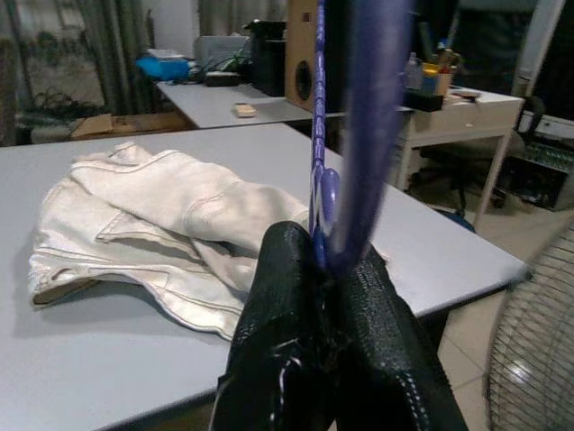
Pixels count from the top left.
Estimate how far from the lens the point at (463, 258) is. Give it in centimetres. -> ~42.5 centimetres
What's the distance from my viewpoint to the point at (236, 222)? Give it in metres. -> ~0.346 metres
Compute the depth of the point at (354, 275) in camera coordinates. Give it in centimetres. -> ~6.8 centimetres
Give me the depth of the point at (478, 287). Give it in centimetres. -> ~37.8 centimetres
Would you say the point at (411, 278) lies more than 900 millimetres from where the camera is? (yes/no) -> no
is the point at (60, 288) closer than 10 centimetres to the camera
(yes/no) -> no
